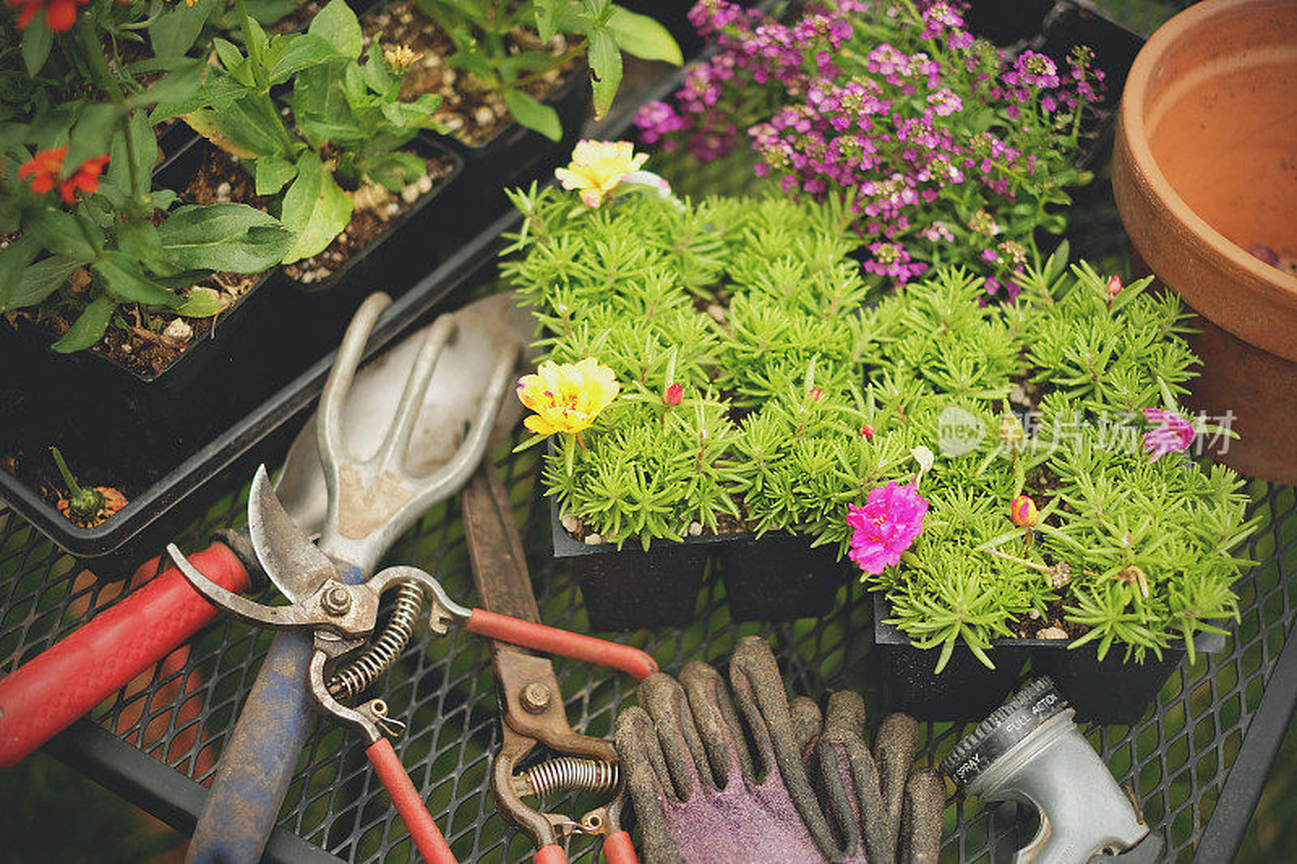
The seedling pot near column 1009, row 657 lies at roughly 575 millimetres from the camera.
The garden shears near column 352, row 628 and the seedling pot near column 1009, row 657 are 243 millimetres apart.
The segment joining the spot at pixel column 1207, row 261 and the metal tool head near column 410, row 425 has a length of 320 millimetres.
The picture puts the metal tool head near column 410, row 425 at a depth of 644 millimetres.
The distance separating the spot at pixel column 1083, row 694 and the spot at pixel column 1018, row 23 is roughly 322 millimetres.
